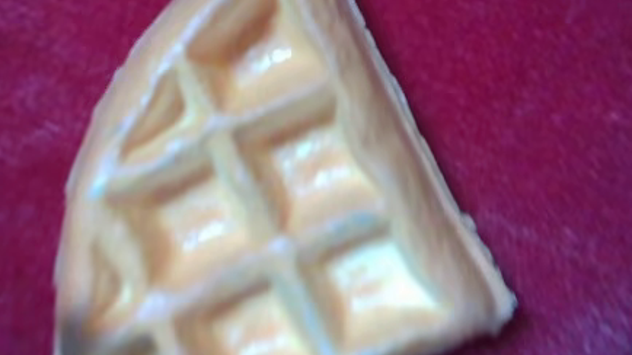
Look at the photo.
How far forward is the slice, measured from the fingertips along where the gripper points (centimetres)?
3.4cm
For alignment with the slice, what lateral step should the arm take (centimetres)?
left by 0.5cm
